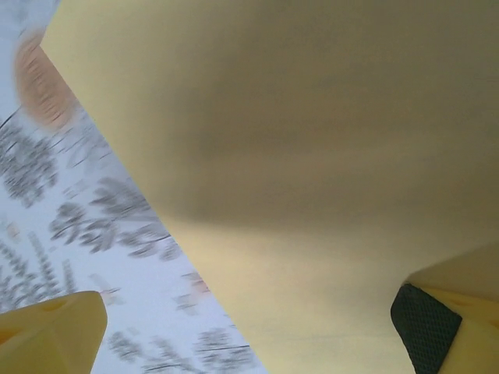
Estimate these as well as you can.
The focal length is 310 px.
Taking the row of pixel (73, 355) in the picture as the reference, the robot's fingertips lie above it.
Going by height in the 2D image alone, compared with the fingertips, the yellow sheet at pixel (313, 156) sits higher.
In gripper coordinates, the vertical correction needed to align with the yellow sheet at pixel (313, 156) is 1.6 in up.
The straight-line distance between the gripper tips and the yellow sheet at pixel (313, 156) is 1.9 in.
